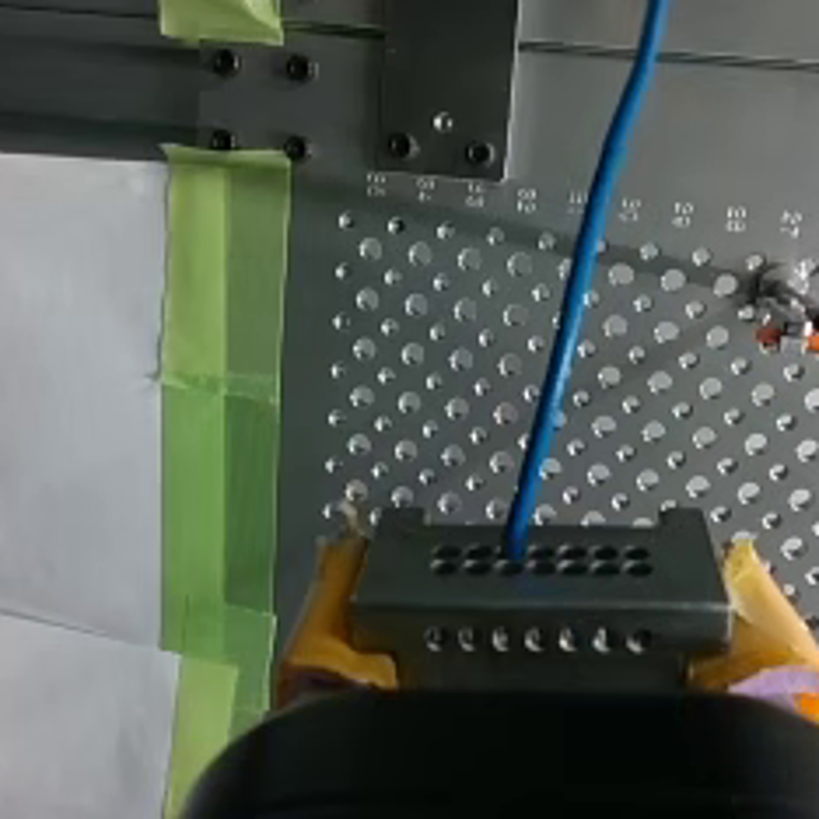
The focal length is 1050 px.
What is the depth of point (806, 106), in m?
0.386
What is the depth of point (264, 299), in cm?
42.7
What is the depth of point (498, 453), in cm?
42.8
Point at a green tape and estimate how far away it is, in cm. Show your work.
Location: (229, 187)
Edges: (161, 479), (273, 482)
Apparent size = √((273 − 161)² + (482 − 479)²) = 112 px
Real size ≈ 4.9 cm
Distance = focal length × real size / apparent size = 1050 × 4.9 / 112 = 45.9 cm
